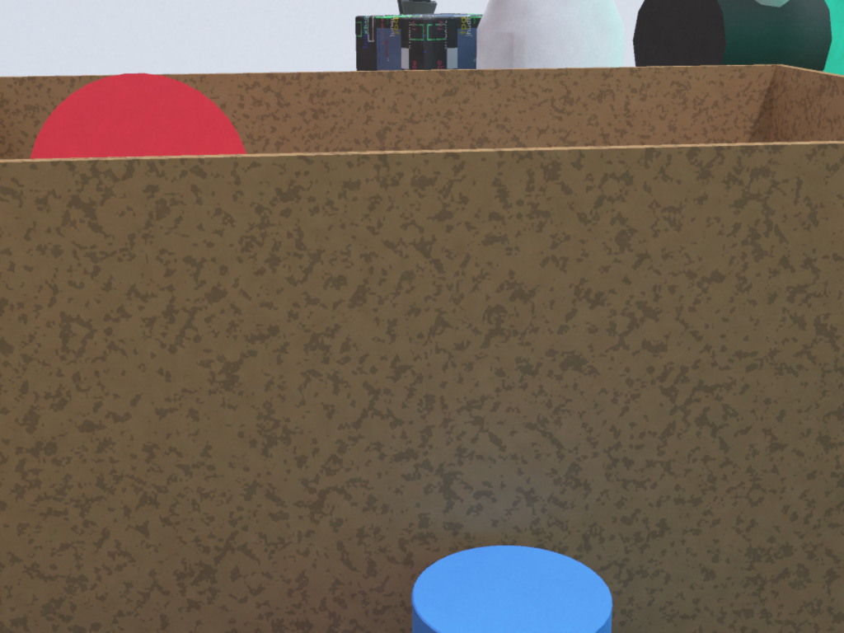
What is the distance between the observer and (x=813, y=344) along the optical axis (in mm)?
298

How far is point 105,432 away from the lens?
0.284 metres

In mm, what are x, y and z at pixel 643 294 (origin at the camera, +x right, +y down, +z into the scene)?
(58, -6, 288)

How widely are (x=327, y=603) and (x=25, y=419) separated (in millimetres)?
95

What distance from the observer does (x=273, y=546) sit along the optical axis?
29.9cm

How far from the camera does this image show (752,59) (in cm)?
73.3

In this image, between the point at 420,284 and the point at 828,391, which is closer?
the point at 420,284

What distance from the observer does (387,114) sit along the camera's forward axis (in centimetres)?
52.2

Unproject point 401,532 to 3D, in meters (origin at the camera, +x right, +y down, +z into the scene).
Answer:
(-0.006, 0.059, 0.301)

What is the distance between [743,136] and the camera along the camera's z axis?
542mm

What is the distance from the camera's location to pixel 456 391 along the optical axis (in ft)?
0.954

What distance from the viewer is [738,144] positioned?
0.281 metres

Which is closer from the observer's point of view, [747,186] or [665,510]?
[747,186]

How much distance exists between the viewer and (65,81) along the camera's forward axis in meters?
0.503

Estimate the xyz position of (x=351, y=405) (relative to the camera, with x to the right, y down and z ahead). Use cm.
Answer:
(-1.8, 2.3, 28.9)

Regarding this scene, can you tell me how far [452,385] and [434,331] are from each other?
0.052 feet

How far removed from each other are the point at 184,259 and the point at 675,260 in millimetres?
126

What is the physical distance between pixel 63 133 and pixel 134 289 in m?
0.061

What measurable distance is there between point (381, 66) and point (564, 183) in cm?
36.6

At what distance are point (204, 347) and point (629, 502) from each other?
124 mm
